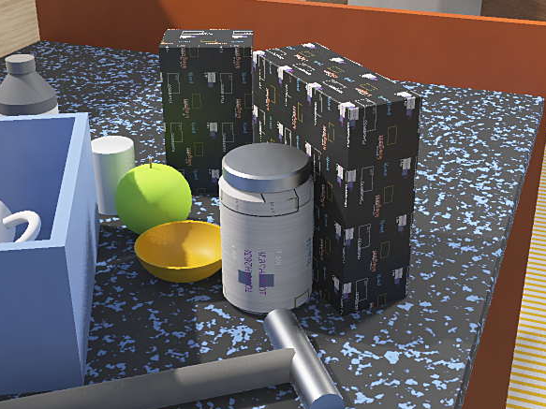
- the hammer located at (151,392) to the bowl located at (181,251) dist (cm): 22.3
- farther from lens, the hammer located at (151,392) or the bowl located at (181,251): bowl
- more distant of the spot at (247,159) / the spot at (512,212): spot at (512,212)
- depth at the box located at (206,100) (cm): 87.2
